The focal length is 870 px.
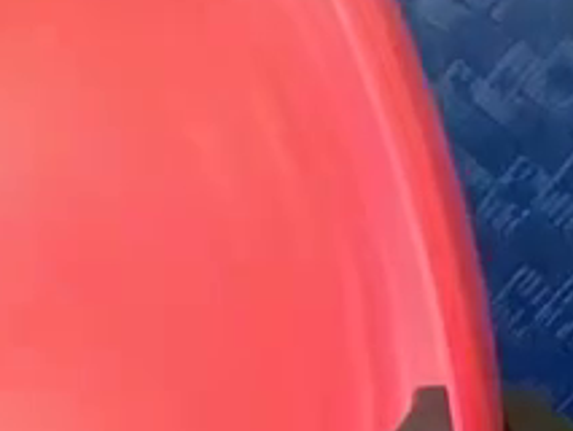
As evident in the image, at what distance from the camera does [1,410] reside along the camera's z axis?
15.5cm

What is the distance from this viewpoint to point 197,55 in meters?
0.125

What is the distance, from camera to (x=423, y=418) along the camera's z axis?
0.300ft

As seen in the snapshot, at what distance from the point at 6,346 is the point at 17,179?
2.9 centimetres

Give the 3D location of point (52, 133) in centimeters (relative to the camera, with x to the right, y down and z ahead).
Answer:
(-3.7, -1.3, 14.6)

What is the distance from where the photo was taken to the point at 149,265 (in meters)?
0.137

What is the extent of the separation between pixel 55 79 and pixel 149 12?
24 millimetres

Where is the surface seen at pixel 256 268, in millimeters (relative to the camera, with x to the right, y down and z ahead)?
(-4, 8, 125)

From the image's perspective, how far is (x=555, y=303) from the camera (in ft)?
0.584

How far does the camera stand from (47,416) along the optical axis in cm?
15.0

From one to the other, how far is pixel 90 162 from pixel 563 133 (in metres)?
0.096

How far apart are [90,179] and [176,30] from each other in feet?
0.097

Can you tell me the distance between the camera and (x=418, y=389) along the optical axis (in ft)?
0.330

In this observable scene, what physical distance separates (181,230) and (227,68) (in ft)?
0.085

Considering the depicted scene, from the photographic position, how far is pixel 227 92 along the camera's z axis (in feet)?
0.404

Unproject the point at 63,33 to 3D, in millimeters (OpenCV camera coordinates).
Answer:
(-33, -28, 141)

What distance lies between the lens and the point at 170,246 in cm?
13.5
